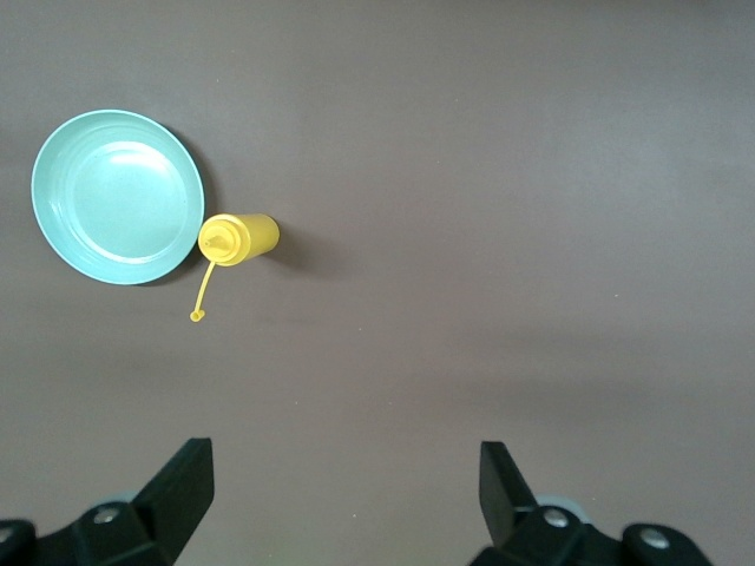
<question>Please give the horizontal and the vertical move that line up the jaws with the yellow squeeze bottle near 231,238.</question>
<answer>Left by 12.0 centimeters / up by 7.2 centimeters.</answer>
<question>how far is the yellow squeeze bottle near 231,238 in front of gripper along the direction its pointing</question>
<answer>25.7 centimeters.</answer>
